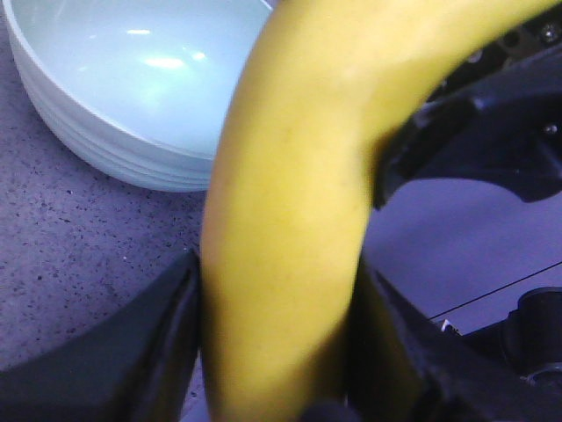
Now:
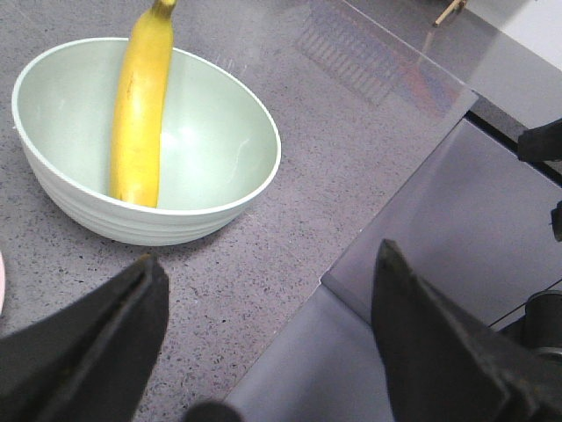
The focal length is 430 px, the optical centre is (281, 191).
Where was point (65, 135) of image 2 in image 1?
[60, 42]
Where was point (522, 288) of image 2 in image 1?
[495, 277]
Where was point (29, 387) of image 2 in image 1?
on the gripper
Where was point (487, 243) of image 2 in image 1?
[471, 229]
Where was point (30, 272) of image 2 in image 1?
[6, 201]
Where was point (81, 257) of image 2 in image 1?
[69, 191]
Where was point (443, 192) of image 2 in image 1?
hidden
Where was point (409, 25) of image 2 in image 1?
out of view
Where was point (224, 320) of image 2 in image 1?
hidden
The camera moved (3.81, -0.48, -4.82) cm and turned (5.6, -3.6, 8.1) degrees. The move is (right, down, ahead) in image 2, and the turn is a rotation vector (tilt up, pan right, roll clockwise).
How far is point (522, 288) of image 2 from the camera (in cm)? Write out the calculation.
Match in image 1: (495, 277)
Lens distortion: small
Corrected for the turn = (495, 277) rotated by (-5.6, 3.6, -8.1) degrees = (549, 290)
Disparity in x = 549 - 522 = 27 px
Pixels from centre = 549 - 281 = 268 px
Depth = (focal length * move right - pixels from centre * move ahead) / disparity = (430 * 3.81 - 268 * (-4.82)) / 27 = (1638.3 - (-1291.76)) / 27 = 2930.06 / 27 = 108.5 cm
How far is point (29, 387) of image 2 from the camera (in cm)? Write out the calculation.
Match in image 1: it moves with the camera, so can't triangulate
Depth by eye ≈ 6.1 cm
